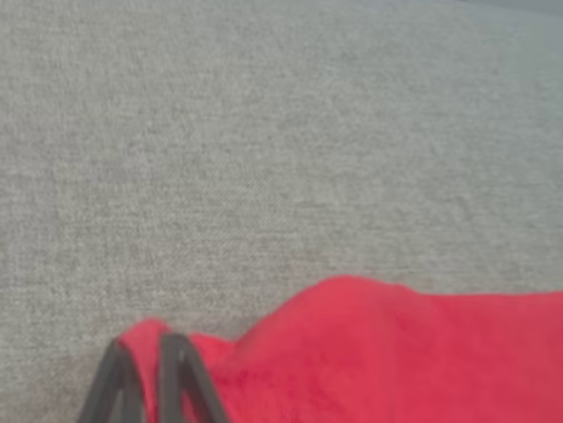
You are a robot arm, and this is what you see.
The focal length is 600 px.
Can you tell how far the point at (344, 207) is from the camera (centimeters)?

16.9

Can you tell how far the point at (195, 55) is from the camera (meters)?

0.192

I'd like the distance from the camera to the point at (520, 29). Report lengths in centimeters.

29.3

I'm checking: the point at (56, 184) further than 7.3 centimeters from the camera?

Yes.

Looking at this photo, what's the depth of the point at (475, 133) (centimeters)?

21.7

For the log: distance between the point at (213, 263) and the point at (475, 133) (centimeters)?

11.6

